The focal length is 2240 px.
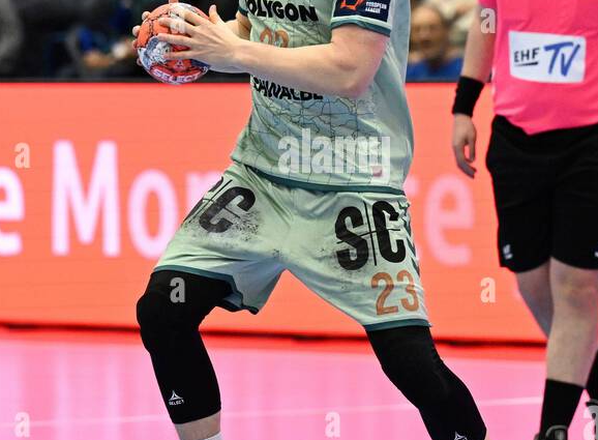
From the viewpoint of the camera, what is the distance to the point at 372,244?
6502 millimetres

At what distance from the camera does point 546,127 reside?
8547 mm

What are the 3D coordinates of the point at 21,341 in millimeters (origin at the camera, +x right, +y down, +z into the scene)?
(-1674, 729, 13549)

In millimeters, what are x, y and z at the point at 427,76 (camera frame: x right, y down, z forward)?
(810, -905, 14093)

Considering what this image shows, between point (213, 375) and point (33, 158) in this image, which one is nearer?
point (213, 375)

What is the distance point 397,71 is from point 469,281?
6.34m

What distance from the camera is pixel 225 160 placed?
1334cm

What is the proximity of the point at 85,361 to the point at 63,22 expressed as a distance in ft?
14.4

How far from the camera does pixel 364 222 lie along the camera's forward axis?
6.53 m

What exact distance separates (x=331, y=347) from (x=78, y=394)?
243 cm

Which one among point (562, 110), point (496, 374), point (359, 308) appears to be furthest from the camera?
point (496, 374)

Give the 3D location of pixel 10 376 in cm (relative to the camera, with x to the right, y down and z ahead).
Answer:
(-152, 82, 1184)

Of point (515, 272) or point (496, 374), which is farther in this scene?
point (496, 374)

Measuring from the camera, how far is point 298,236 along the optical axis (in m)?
6.54

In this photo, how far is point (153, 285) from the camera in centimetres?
657

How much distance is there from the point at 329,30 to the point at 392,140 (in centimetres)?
39

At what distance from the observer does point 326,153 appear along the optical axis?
6.57 metres

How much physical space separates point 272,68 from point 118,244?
7.55 m

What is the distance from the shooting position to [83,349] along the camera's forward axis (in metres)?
13.1

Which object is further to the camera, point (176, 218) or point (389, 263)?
point (176, 218)

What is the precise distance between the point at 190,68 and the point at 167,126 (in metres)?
7.21

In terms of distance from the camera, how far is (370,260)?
649 centimetres

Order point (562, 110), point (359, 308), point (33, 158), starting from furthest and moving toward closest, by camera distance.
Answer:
point (33, 158) → point (562, 110) → point (359, 308)
